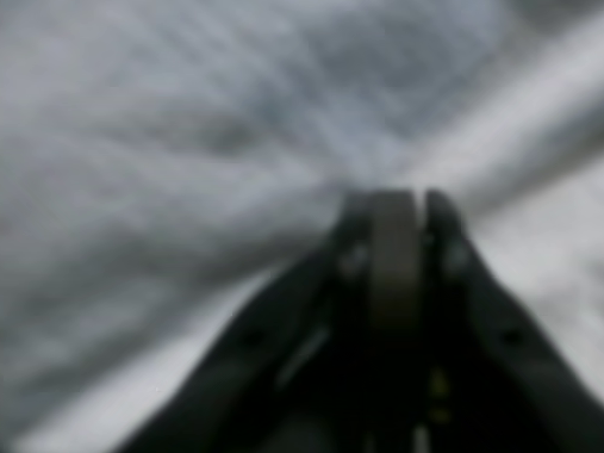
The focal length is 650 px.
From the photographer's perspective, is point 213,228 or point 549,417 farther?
point 213,228

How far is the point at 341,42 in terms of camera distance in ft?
0.427

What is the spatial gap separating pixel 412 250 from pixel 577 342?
0.159 feet

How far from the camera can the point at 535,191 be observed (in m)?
0.128

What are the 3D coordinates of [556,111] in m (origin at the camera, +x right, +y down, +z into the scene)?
(0.054, -0.024, 0.133)

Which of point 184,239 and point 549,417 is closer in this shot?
point 549,417

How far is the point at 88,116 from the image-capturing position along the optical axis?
120mm

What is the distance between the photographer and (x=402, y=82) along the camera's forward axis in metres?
0.134

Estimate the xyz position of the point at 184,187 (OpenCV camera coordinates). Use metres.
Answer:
(-0.021, -0.007, 0.123)

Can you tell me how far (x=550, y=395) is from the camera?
0.224 ft

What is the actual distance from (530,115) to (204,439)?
98 mm

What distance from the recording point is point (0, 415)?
0.118 m

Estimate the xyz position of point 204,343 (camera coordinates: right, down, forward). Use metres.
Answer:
(-0.018, 0.022, 0.123)

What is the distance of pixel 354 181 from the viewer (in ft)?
0.425

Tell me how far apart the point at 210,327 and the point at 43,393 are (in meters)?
0.030

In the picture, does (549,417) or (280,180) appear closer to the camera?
(549,417)

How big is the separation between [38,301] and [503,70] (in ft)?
0.326

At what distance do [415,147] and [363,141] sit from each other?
1.0 centimetres

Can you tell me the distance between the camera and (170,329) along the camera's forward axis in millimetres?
122

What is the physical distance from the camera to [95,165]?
11.9 cm

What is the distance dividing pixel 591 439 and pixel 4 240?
98 millimetres
